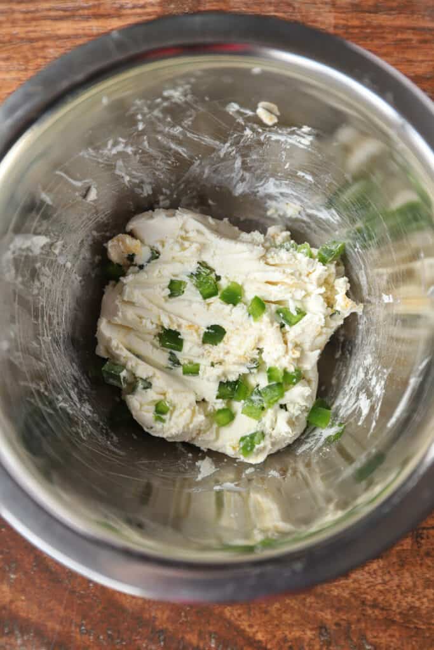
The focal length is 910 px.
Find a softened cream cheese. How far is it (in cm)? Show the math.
Location: (241, 340)
Endpoints: (128, 225), (305, 426)
Apparent size = sqrt((305 - 128)^2 + (426 - 225)^2) = 268 px
Actual size: about 11.0 cm
Distance from the camera = focal length * actual size / apparent size = 910 * 11.0 / 268 = 37.4 cm
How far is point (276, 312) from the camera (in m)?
0.373
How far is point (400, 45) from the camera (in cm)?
38.5
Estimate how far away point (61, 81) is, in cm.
31.6
